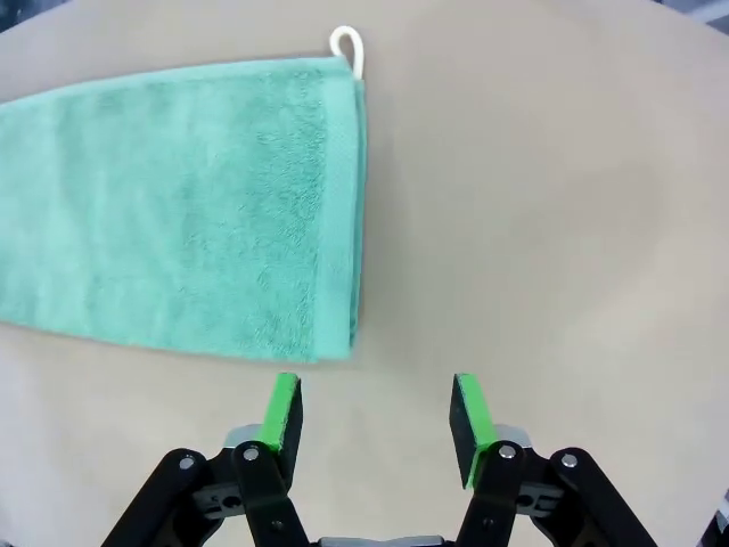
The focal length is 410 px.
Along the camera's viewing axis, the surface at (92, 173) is 22.6 cm out.
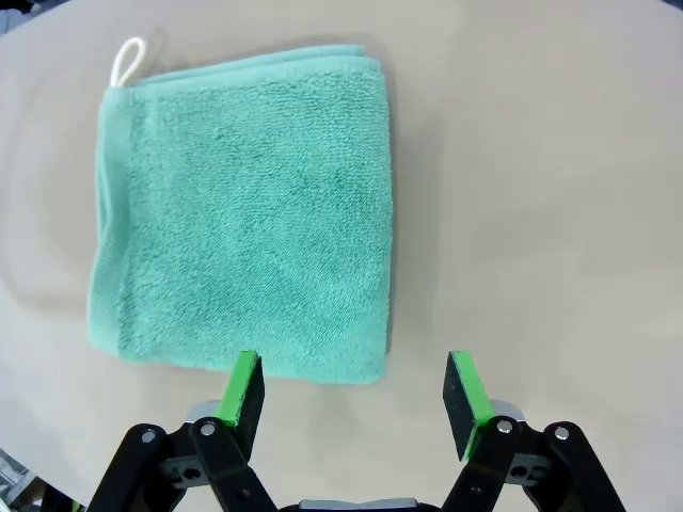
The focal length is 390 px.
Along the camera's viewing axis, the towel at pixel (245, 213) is 19.1 cm out.
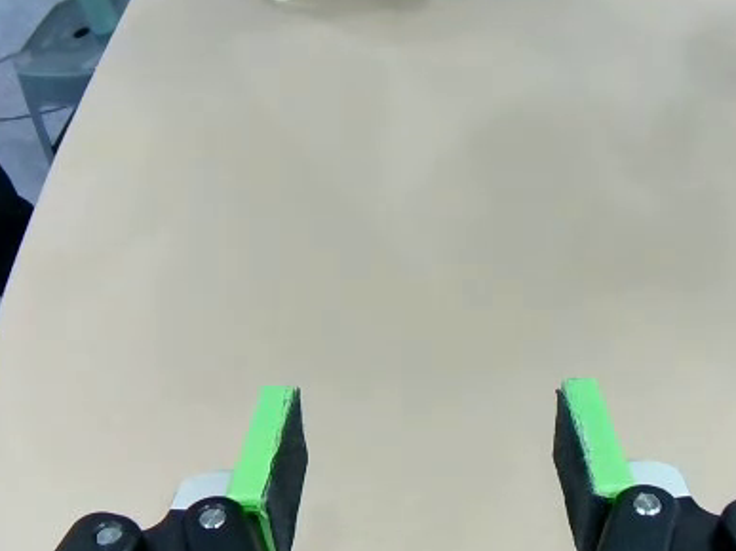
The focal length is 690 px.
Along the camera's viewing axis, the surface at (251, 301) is 37.0 cm out.
